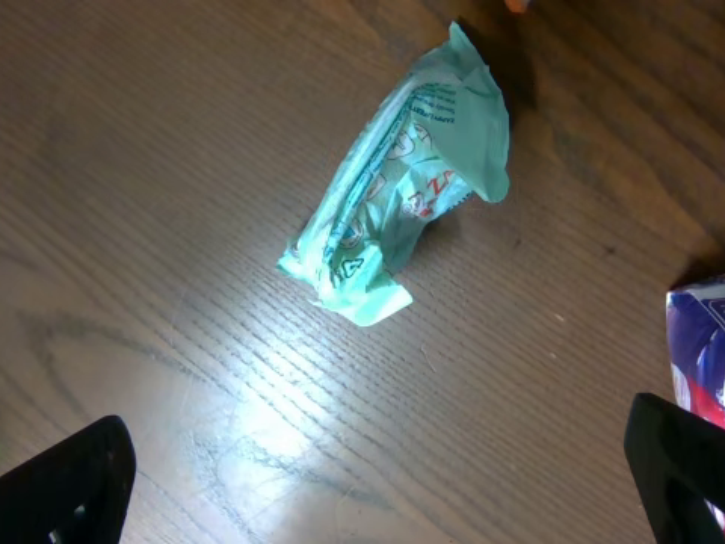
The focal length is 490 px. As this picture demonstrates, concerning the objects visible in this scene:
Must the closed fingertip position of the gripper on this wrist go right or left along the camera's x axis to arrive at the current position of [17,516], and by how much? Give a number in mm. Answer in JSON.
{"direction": "left", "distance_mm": 48}

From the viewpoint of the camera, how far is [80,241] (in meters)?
0.250

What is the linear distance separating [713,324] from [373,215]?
0.411 feet

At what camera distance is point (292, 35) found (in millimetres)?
210

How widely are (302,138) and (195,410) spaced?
152mm

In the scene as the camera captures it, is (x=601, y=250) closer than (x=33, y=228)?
Yes

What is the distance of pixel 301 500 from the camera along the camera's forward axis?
26.0cm

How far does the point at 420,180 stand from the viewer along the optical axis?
187 millimetres

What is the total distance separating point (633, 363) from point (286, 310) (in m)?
0.159

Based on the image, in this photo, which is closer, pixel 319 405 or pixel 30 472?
pixel 30 472

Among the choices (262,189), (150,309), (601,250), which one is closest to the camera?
(601,250)

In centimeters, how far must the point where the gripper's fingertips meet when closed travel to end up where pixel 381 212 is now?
10.7

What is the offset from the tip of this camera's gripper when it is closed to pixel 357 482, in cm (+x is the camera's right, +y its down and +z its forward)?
(-0.3, 7.3, 15.6)

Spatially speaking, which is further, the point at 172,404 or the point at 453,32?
the point at 172,404

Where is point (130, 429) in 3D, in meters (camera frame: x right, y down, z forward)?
(-0.128, 0.087, 0.270)

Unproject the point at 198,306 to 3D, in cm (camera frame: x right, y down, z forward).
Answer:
(-8.2, 1.7, 24.6)

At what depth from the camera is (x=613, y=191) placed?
0.656 ft

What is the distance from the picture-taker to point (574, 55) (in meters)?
0.192

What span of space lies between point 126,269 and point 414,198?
155 millimetres

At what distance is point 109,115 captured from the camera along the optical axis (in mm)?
233

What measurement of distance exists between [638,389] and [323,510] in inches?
6.54

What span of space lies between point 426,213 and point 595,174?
0.072 m

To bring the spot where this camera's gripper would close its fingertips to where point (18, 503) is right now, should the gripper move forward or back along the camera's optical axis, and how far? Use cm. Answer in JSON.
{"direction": "back", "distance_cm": 2.8}

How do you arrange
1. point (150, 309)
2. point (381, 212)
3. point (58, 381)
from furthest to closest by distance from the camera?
point (58, 381)
point (150, 309)
point (381, 212)

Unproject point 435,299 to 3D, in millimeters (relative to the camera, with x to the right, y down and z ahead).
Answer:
(33, 13, 223)

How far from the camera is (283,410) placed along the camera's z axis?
25.0 centimetres

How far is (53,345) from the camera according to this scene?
0.877 feet
